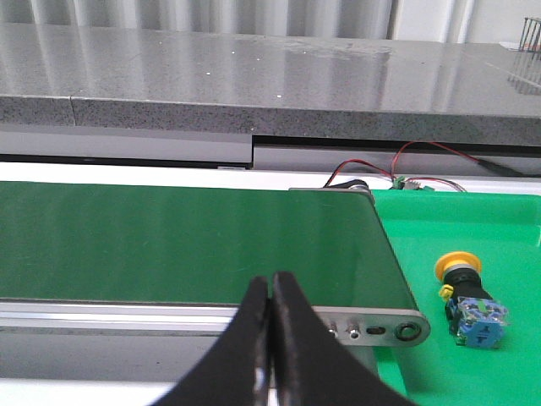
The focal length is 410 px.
Would you say the button at x=469, y=298 is left or right of the gripper?
Right
Would you say the green tray at x=473, y=220 is left or right of the gripper?
Right
Ignoring left-right and up-down, how far ahead of the fingers along the tool axis is the button at x=469, y=298?
~16.2 centimeters
